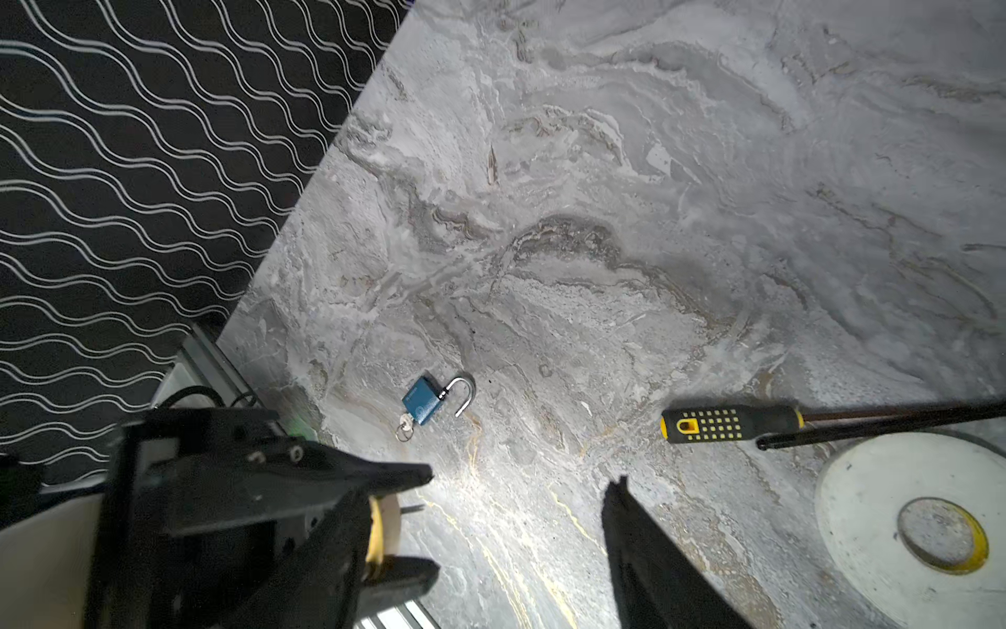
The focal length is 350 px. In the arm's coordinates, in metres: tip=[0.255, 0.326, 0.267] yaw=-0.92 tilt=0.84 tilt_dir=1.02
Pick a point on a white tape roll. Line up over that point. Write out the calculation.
White tape roll: pixel (892, 470)
Going straight down, the gripper lands at: (586, 445)
Offset right in the image ≈ 0.204 m
Offset up in the image ≈ -0.012 m
Image right, in the arm's axes = (cos(yaw), sin(yaw)) = (cos(-0.92), sin(-0.92)) = (0.606, -0.796)
Image up, in the arm's axes = (-sin(yaw), cos(yaw)) = (0.796, 0.606)
Move = offset right · image right + offset up · image up = 0.204 · (0.606, -0.796) + (-0.012) · (0.796, 0.606) = (0.114, -0.170) m
Goal = tip + move = (0.255, 0.326) + (0.114, -0.170) = (0.369, 0.156) m
Distance to move = √(0.114² + (-0.170)²) = 0.205 m
Lined up before moving (within 0.02 m)? 0.205 ≥ 0.02, so no
